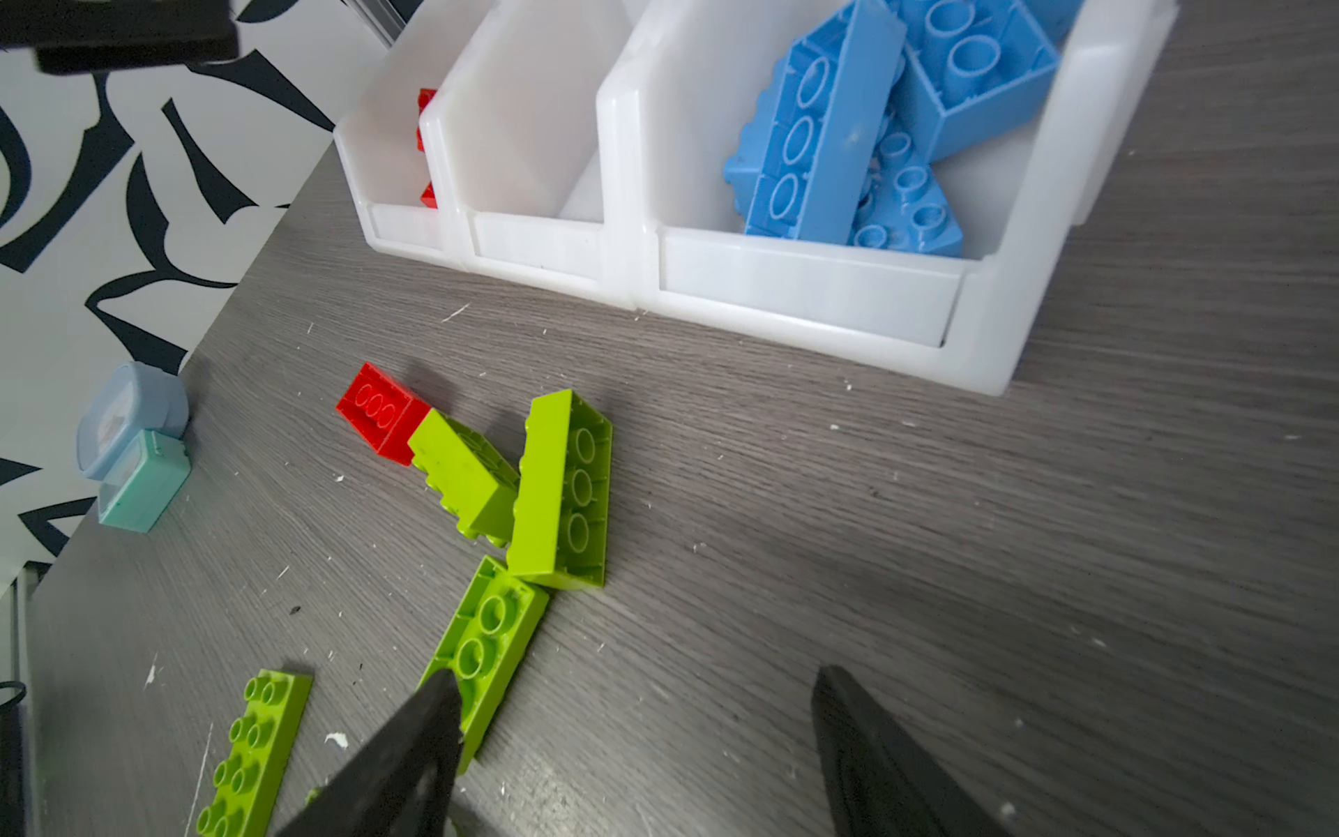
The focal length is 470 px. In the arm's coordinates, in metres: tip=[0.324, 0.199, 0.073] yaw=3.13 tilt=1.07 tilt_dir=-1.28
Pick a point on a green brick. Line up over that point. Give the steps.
Green brick: at (555, 556)
Spot straight below the gripper: (732, 697)
Offset right in the picture ≈ -0.044 m
Offset up in the picture ≈ 0.037 m
Picture right, in the arm's axes = (cos(yaw), sin(yaw)) = (cos(3.13), sin(3.13)) = (-1.000, 0.012)
Picture up, in the arm's axes = (-sin(yaw), cos(yaw)) = (-0.012, -1.000)
Move = offset right × picture right + offset up × picture up = -0.044 × (-1.000, 0.012) + 0.037 × (-0.012, -1.000) = (0.044, -0.038) m
Target = tip + move = (0.324, 0.199) + (0.044, -0.038) = (0.368, 0.161) m
Length of the move = √(0.044² + (-0.038)²) = 0.058 m
Already lined up (within 0.02 m)? 0.058 ≥ 0.02, so no
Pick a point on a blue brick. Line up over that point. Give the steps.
Blue brick: at (983, 59)
Spot straight below the gripper: (732, 697)
Offset right in the picture ≈ 0.109 m
Offset up in the picture ≈ 0.154 m
Picture right, in the arm's axes = (cos(yaw), sin(yaw)) = (cos(3.13), sin(3.13)) = (-1.000, 0.012)
Picture up, in the arm's axes = (-sin(yaw), cos(yaw)) = (-0.012, -1.000)
Move = offset right × picture right + offset up × picture up = 0.109 × (-1.000, 0.012) + 0.154 × (-0.012, -1.000) = (-0.111, -0.153) m
Target = tip + move = (0.324, 0.199) + (-0.111, -0.153) = (0.213, 0.046) m
Length of the move = √((-0.111)² + (-0.153)²) = 0.189 m
Already lined up (within 0.02 m)? 0.189 ≥ 0.02, so no
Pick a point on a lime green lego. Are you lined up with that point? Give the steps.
Lime green lego: at (248, 777)
Spot straight below the gripper: (732, 697)
Offset right in the picture ≈ -0.222 m
Offset up in the picture ≈ -0.026 m
Picture right, in the arm's axes = (cos(yaw), sin(yaw)) = (cos(3.13), sin(3.13)) = (-1.000, 0.012)
Picture up, in the arm's axes = (-sin(yaw), cos(yaw)) = (-0.012, -1.000)
Move = offset right × picture right + offset up × picture up = -0.222 × (-1.000, 0.012) + (-0.026) × (-0.012, -1.000) = (0.222, 0.023) m
Target = tip + move = (0.324, 0.199) + (0.222, 0.023) = (0.546, 0.222) m
Length of the move = √(0.222² + 0.023²) = 0.223 m
Lined up (within 0.02 m)? 0.223 ≥ 0.02, so no
